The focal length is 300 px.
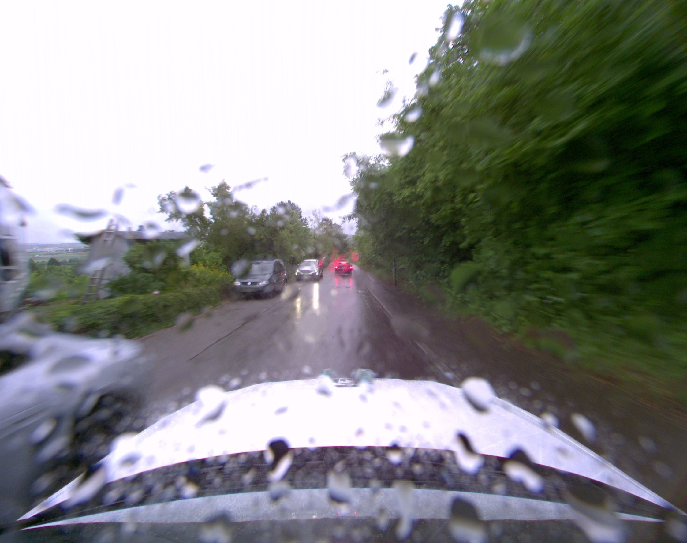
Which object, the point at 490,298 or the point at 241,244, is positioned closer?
the point at 490,298

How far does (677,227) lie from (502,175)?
3114mm

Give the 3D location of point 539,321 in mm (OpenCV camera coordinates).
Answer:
(3421, 857, 5218)

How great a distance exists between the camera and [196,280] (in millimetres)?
11149

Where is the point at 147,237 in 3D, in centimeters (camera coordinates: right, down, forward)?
(-771, -134, 1160)

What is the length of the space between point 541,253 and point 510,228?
104 cm

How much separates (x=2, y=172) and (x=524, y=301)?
9822mm

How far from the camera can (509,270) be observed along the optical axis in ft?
17.6

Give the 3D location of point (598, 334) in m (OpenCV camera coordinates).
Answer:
(3.25, 0.78, 3.82)

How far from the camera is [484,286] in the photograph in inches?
265

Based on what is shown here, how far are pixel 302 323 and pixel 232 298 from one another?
6.95 m

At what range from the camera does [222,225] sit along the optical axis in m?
18.3

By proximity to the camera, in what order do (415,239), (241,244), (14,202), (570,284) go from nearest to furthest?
1. (570,284)
2. (14,202)
3. (415,239)
4. (241,244)

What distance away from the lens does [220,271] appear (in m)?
14.1

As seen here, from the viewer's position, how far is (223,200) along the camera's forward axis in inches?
657

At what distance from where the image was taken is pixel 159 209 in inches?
629

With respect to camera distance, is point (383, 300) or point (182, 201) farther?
point (182, 201)

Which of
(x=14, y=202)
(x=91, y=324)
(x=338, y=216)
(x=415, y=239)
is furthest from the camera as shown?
(x=338, y=216)

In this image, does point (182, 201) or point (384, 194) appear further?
point (182, 201)

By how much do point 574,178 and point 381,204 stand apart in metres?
6.26

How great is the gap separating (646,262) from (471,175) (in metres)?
2.72

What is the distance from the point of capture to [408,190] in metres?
7.35

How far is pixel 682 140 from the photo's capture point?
3.08 m
